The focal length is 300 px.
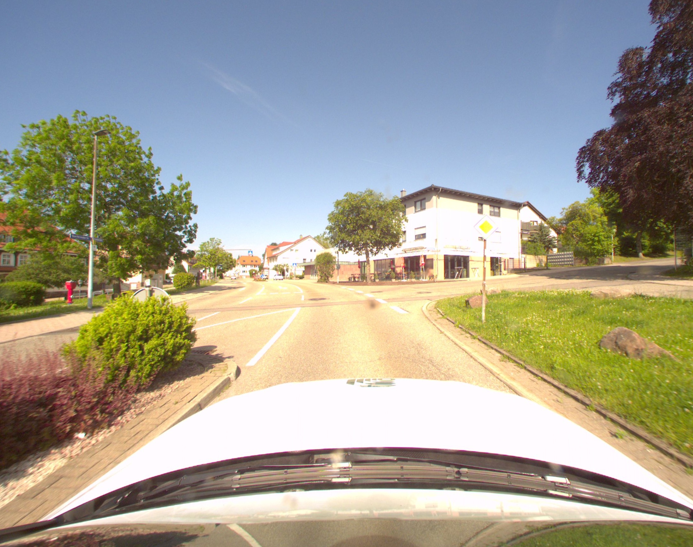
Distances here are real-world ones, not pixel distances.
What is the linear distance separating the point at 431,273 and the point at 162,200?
2310cm

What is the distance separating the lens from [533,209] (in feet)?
185

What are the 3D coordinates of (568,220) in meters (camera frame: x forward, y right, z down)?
(36.09, 28.31, -6.63)

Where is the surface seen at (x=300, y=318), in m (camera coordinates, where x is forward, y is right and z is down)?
(9.64, -1.41, 1.41)

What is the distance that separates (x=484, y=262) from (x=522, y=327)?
28469mm

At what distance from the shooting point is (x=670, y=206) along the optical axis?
42.1ft

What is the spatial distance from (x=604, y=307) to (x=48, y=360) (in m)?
9.64

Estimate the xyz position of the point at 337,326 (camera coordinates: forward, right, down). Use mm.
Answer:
(8063, -212, 1389)

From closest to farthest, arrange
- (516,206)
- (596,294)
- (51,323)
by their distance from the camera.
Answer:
1. (596,294)
2. (51,323)
3. (516,206)

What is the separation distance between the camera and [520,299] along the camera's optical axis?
9.68 m

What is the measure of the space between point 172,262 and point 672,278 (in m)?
32.8

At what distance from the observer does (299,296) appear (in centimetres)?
1831

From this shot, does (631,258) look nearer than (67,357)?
No

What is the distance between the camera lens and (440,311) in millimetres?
9182

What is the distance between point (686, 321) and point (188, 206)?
25008mm

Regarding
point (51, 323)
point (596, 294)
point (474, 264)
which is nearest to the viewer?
point (596, 294)

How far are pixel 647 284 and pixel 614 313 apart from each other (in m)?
11.5

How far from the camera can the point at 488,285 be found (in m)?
19.1

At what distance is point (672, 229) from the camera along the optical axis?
14.1m

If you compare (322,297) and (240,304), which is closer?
(240,304)

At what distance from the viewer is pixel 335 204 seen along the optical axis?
26158 mm

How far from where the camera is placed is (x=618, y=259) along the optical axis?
110ft

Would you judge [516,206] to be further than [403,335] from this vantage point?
Yes
